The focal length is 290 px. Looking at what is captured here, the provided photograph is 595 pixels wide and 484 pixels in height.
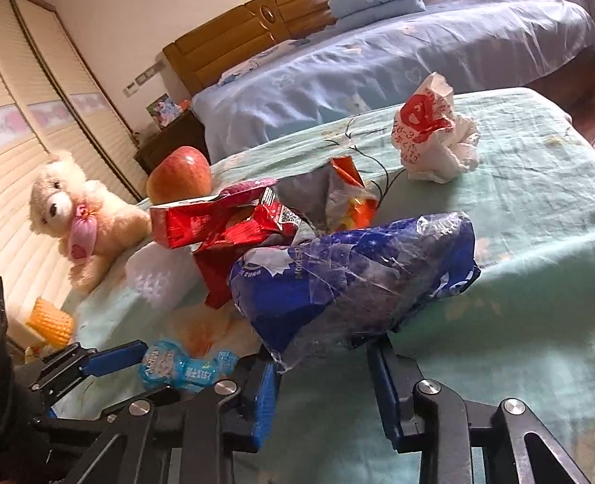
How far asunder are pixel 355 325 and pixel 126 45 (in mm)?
2728

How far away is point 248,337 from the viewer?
0.175 meters

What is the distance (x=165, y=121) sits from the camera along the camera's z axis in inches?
76.13

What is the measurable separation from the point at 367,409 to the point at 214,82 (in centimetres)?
245.5

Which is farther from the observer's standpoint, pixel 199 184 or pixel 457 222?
pixel 199 184

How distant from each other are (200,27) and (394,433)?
8.647 ft

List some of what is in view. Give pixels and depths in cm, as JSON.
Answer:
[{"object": "cream teddy bear", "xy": [79, 220], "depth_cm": 34.7}, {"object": "crumpled dark-blue bag", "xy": [356, 272], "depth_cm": 9.5}, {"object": "red carton", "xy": [189, 220], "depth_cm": 21.6}, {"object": "torn red wrapper", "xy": [241, 234], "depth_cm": 17.1}]

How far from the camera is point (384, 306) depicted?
0.095 m

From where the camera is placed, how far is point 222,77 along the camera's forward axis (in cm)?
185.1

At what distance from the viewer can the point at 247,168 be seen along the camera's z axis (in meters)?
0.371

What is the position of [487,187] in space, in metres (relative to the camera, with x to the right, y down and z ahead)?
(0.125, -0.038, 0.163)

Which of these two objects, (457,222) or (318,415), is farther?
(318,415)

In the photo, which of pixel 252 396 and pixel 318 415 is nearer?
pixel 252 396

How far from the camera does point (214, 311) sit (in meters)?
0.210

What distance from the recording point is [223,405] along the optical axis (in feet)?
0.235

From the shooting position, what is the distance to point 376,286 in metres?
0.094

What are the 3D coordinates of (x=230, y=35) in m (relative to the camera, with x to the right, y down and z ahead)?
(-0.585, -1.674, 1.916)

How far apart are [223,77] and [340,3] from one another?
3.236 feet
